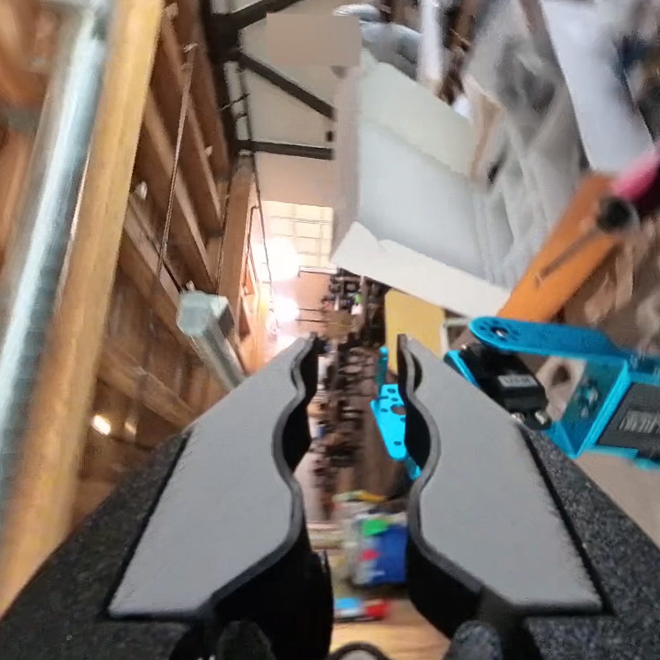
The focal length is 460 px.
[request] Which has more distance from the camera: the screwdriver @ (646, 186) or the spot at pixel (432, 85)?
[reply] That would be the spot at pixel (432, 85).
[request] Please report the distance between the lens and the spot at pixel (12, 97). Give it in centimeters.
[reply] Close to 310.6 cm.
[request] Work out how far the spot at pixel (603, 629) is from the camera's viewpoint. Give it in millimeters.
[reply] The camera is 53 mm from the spot at pixel (603, 629).
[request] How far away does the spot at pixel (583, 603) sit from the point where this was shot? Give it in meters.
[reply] Approximately 0.056 m.
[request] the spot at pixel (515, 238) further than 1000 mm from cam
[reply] no
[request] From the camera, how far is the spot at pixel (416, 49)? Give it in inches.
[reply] The depth is 155.0 in.
